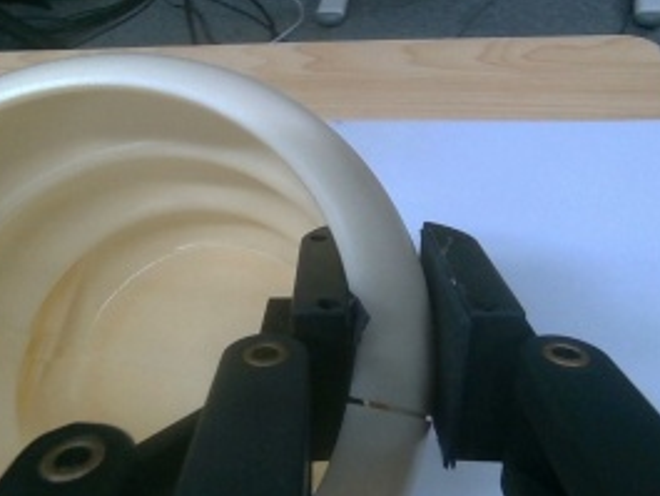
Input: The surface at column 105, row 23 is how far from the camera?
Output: Approximately 58.6 inches
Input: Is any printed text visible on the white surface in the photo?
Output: No, the visible part of the white surface bears no printed text.
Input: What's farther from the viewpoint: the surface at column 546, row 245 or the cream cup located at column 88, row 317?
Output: The surface at column 546, row 245
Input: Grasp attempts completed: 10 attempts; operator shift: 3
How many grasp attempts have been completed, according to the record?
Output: According to the record, 10 attempts have been completed.
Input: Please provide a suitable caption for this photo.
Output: A black robotic gripper straddles the rim of a round, cream-coloured container.
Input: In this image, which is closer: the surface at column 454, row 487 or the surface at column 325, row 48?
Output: The surface at column 454, row 487
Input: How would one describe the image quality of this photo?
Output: The photo is somewhat soft and low in resolution, although the main shapes remain clear.
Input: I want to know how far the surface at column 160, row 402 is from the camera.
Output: Approximately 6.4 inches
